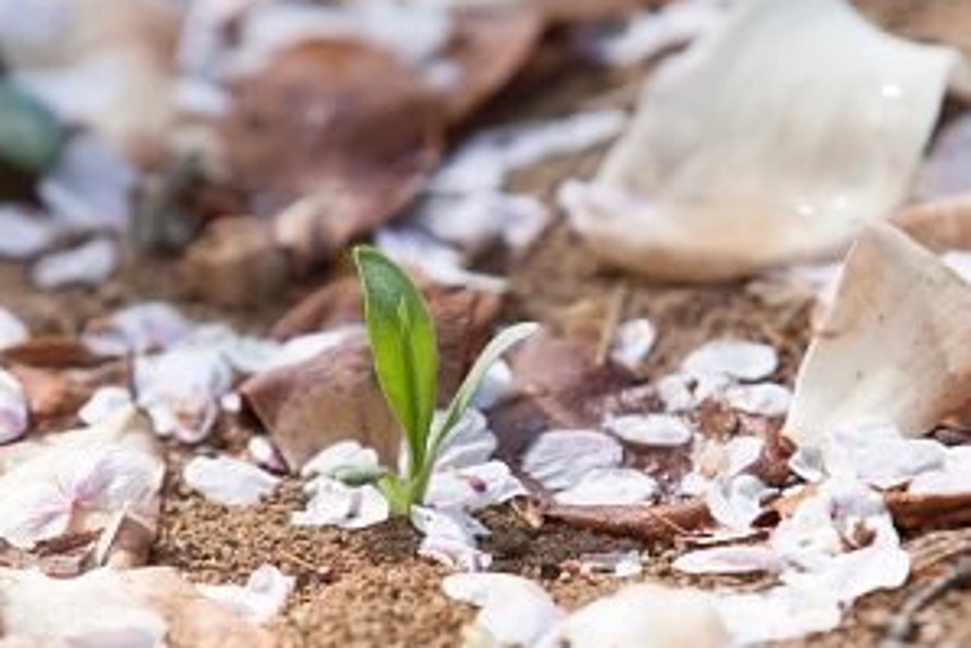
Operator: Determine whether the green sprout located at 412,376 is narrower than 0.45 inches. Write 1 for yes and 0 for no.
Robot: 0
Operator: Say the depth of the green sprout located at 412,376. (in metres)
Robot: The green sprout located at 412,376 sits about 0.382 metres away.
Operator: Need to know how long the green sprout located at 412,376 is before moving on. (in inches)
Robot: Somewhere around 1.4 inches.
